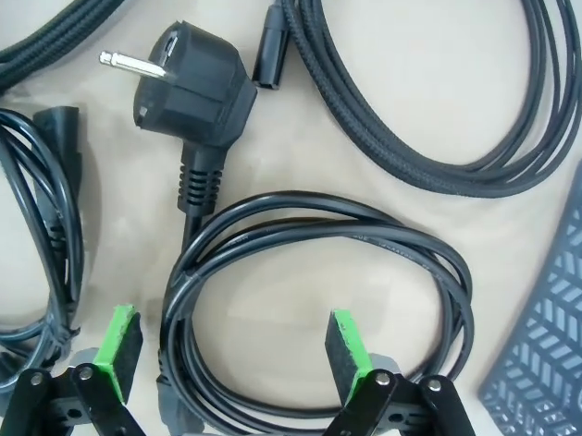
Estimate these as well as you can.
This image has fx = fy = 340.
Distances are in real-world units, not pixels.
est. distance the point at (53, 95) to the point at (358, 219): 0.143 m
camera-to-point at (53, 95) distance: 0.113 m
depth reading for the point at (388, 119): 0.138 m
range to the point at (193, 123): 0.103 m
further back: the point at (537, 41) or the point at (535, 359): The point at (535, 359)
the point at (387, 315) depth estimate: 0.164 m
